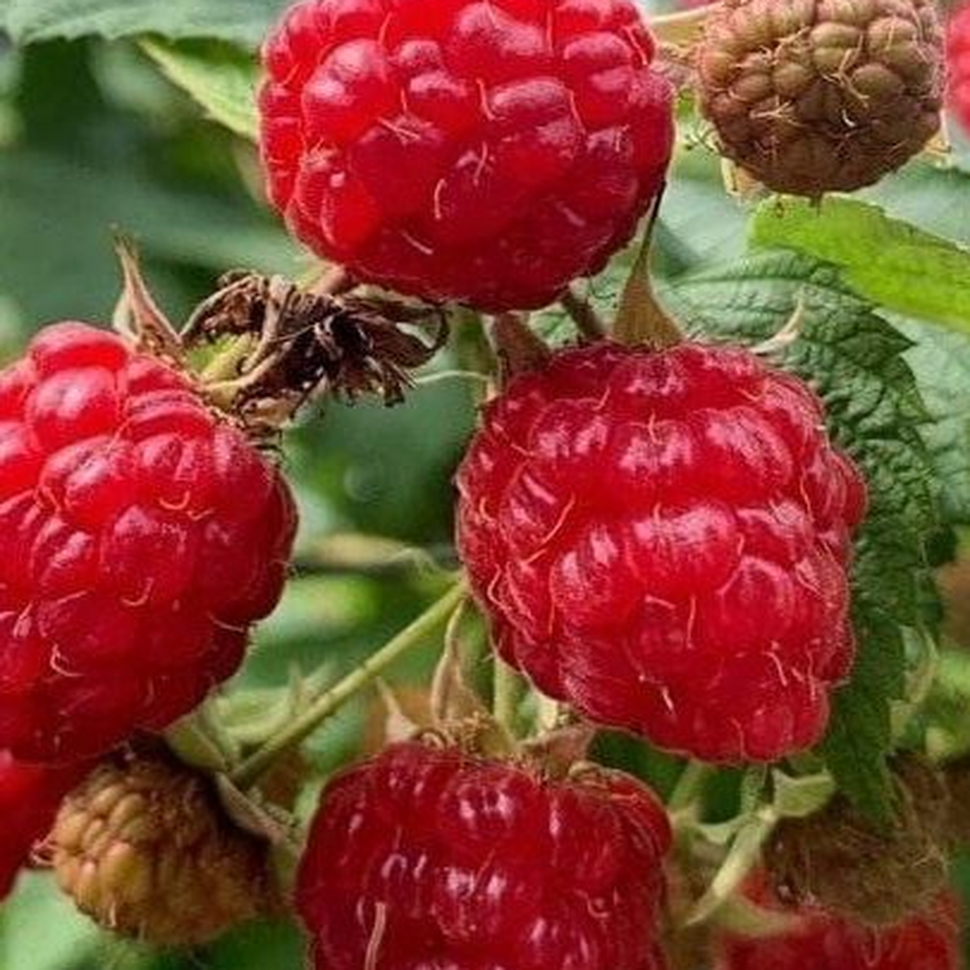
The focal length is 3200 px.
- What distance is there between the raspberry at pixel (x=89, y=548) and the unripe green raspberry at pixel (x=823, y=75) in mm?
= 44
